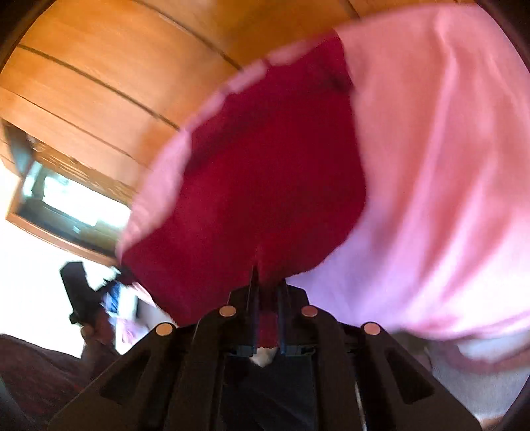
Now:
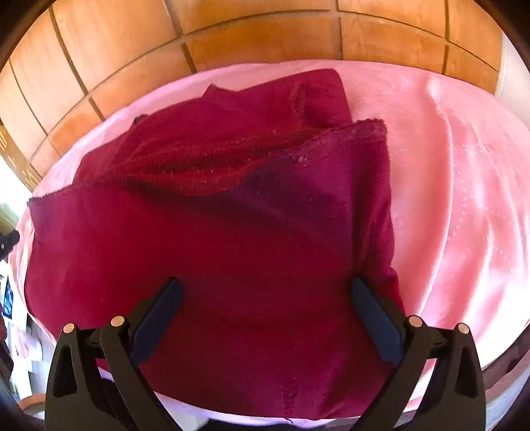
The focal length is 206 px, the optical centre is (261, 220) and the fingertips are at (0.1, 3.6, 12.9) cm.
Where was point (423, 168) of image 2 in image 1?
[417, 106]
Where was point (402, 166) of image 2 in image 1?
[397, 110]
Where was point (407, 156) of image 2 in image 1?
[403, 99]
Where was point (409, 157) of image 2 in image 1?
[405, 99]
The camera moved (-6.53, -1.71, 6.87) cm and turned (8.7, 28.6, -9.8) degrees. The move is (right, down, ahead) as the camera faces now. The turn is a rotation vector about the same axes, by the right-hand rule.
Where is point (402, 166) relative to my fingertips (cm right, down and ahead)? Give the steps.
Same point in image 1: (397, 110)
Lens distortion: too large to triangulate
Depth by eye ≈ 14.6 cm
Right of the camera ≈ 12.5 cm
Down from the camera ≈ -4.8 cm
Offset = (right, down, depth) - fingertips = (12.5, -4.8, 14.6) - (0.1, 3.6, 12.9) = (12.4, -8.4, 1.7) cm
If I closed now, would that point be between the fingertips? no
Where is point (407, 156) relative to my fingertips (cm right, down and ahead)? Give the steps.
Same point in image 1: (403, 99)
Lens distortion: too large to triangulate
Depth by eye ≈ 15.0 cm
Right of the camera ≈ 13.7 cm
Down from the camera ≈ -6.0 cm
Offset = (right, down, depth) - fingertips = (13.7, -6.0, 15.0) - (0.1, 3.6, 12.9) = (13.6, -9.6, 2.1) cm
If I closed now, would that point be between the fingertips? no
